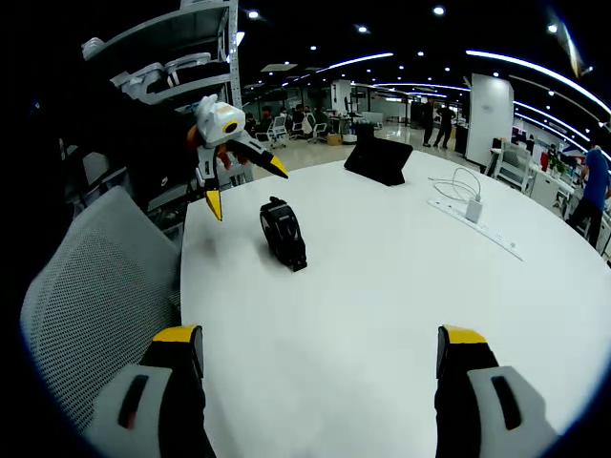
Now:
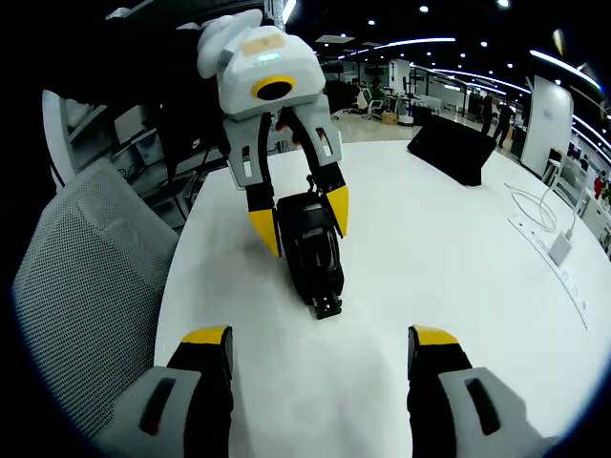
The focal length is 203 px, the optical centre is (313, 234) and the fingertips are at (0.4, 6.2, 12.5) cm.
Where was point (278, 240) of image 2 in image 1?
[265, 230]
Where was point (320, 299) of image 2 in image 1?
[294, 259]
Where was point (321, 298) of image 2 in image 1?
[294, 258]
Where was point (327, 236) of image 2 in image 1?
[292, 219]
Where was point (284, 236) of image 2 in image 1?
[269, 225]
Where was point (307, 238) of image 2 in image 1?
[282, 220]
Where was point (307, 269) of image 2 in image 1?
[284, 240]
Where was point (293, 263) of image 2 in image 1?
[275, 240]
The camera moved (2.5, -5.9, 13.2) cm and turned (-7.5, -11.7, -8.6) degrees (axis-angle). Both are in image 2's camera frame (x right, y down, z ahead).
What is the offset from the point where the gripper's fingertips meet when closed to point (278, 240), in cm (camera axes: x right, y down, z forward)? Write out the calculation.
Match in image 1: (265, 230)
Lens distortion: small
Corrected for the turn = (265, 230) rotated by (7.5, 11.7, 8.6) degrees = (310, 200)
Disparity in y = 200 - 240 = -40 px
Pixels from centre = 200 - 234 = -34 px
Depth = (focal length × move down - pixels from centre × move ahead) / disparity = (203 × (-5.9) - (-34) × 13.2) / (-40) = (-1197.7 - (-448.8)) / (-40) = -748.9 / (-40) = 18.7 cm
Right of the camera = (x - centre x) × depth / focal length = (278 - 313) × 18.7 / 203 = -3.2 cm
Down from the camera = (y - centre y) × depth / focal length = (240 - 234) × 18.7 / 203 = 0.6 cm
Offset = (right, down, depth) - fingertips = (-3.2, 0.6, 18.7) - (0.4, 6.2, 12.5) = (-3.6, -5.6, 6.2) cm
Would closing now pinch that exact spot? no
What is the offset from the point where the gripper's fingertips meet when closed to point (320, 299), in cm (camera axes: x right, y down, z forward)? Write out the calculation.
Match in image 1: (294, 259)
Lens distortion: small
Corrected for the turn = (294, 259) rotated by (7.5, 11.7, 8.6) degrees = (334, 232)
Disparity in y = 232 - 299 = -67 px
Pixels from centre = 232 - 234 = -2 px
Depth = (focal length × move down - pixels from centre × move ahead) / disparity = (203 × (-5.9) - (-2) × 13.2) / (-67) = (-1197.7 - (-26.4)) / (-67) = -1171.3 / (-67) = 17.5 cm
Right of the camera ≈ 0.6 cm
Down from the camera ≈ 5.8 cm
Offset = (right, down, depth) - fingertips = (0.6, 5.8, 17.5) - (0.4, 6.2, 12.5) = (0.2, -0.4, 5.0) cm
Would closing now pinch that exact spot? no
